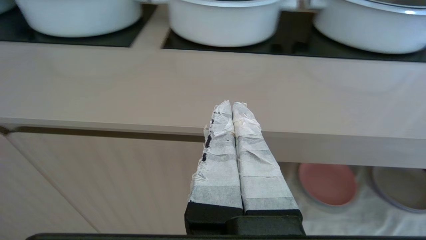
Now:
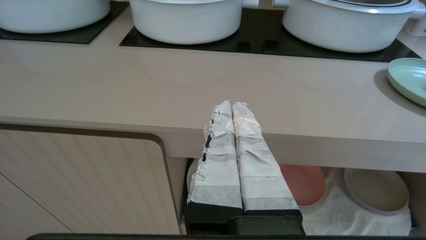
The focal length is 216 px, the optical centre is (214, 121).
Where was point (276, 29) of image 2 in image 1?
[307, 31]
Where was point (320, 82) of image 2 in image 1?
[363, 82]
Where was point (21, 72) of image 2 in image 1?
[70, 76]
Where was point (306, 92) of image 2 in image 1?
[353, 91]
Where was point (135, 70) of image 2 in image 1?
[181, 72]
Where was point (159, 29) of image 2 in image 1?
[199, 32]
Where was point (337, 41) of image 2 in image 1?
[373, 41]
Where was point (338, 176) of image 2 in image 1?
[367, 174]
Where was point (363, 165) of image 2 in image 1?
[415, 162]
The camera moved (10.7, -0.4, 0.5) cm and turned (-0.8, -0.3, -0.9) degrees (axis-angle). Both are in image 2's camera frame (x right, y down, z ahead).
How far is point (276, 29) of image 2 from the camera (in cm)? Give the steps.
In image 1: (307, 31)
Lens distortion: small
Corrected for the turn = (307, 31) rotated by (0.8, 0.3, 0.9) degrees = (310, 29)
Disparity in x = 310 - 276 = 34 px
Pixels from centre = 310 - 214 = 96 px
Depth = (focal length · move right - pixels from centre · move ahead) / disparity = (216 · 10.7 - 96 · 0.5) / 34 = (2311.2 - 48) / 34 = 2263.2 / 34 = 66.6 cm
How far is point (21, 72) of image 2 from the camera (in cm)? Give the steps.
In image 1: (70, 76)
Lens distortion: too large to triangulate
Depth by eye ≈ 44.7 cm
